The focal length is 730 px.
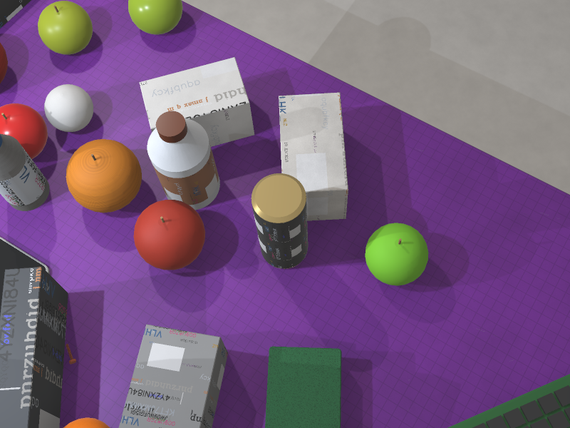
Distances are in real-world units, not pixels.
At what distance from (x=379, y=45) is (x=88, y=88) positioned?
39.91 inches

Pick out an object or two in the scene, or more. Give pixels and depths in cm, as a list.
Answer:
- bottle (184, 160): 75.3 cm
- box (315, 151): 78.4 cm

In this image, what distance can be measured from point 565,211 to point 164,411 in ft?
1.607

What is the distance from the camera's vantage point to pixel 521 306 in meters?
0.781

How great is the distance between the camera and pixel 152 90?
0.830 m

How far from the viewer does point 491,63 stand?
174.3 centimetres

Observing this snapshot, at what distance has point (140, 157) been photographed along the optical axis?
87.7 cm

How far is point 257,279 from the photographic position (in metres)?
0.806

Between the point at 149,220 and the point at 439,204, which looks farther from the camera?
the point at 439,204

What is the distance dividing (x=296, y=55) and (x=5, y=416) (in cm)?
127.8

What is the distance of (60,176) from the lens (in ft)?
2.858

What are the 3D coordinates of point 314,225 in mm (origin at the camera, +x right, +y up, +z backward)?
(34, -13, -830)

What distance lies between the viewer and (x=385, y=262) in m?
0.751

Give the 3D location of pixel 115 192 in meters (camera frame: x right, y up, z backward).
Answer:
(-0.184, 0.024, -0.795)

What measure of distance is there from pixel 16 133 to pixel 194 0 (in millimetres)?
1130

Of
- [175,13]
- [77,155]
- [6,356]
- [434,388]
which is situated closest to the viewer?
[6,356]

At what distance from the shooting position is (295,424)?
0.705m
